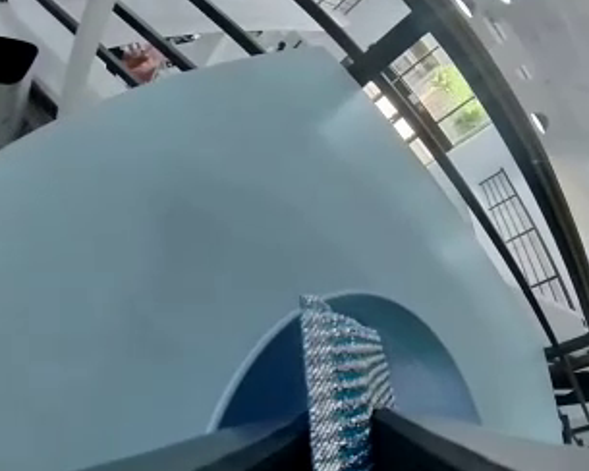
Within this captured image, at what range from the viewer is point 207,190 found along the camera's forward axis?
0.18 m

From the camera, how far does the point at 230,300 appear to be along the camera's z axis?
15.5cm

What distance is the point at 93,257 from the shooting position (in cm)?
11.9

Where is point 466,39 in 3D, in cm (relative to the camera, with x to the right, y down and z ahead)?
(35.9, -44.8, 52.3)

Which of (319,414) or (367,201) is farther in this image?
(367,201)

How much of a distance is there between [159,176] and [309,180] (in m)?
0.14

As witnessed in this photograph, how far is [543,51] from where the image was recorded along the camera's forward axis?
374.7 cm

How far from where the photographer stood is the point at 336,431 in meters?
0.08

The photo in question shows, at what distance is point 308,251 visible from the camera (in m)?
0.22

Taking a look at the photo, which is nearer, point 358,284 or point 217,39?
point 358,284

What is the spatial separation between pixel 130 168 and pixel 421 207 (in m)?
0.44

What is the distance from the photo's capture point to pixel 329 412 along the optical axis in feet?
0.26

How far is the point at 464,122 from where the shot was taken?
19.145 ft

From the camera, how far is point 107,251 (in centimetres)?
12.5

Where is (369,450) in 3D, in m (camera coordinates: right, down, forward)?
(0.022, 0.069, 0.077)

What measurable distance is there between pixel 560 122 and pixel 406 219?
7.10 m

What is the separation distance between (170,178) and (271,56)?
0.27 metres

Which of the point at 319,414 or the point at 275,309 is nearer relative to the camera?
the point at 319,414

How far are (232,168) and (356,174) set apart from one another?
0.18m

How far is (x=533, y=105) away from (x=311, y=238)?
739.9 cm

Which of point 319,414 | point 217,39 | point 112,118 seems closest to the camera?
point 319,414

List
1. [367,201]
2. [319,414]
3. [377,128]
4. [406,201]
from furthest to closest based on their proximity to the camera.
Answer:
[377,128], [406,201], [367,201], [319,414]

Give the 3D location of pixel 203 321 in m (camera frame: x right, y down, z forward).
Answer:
(-0.045, 0.041, 0.138)
